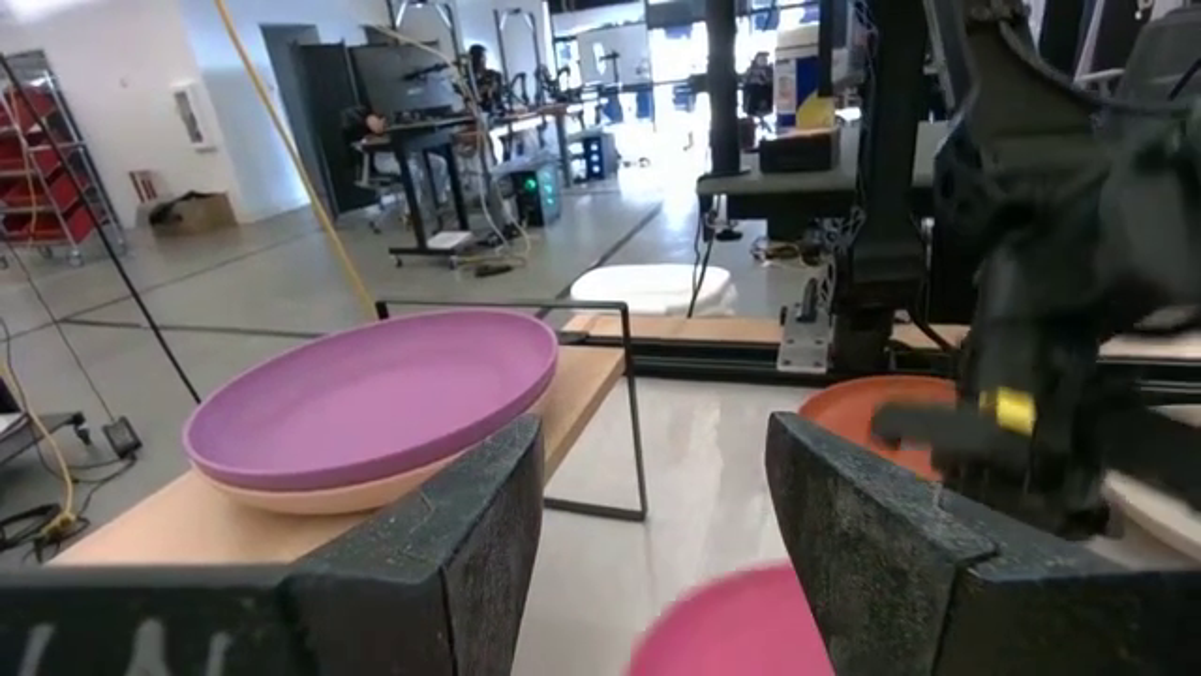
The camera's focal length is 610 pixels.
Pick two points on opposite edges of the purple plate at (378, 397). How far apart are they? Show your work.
Actual size ≈ 18.2 cm
Edges: (187, 448), (555, 356)
Size in the image = sqrt((555 - 187)^2 + (448 - 356)^2) = 379 px
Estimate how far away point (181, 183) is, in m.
5.259
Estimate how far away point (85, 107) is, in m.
4.966
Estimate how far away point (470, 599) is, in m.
0.066
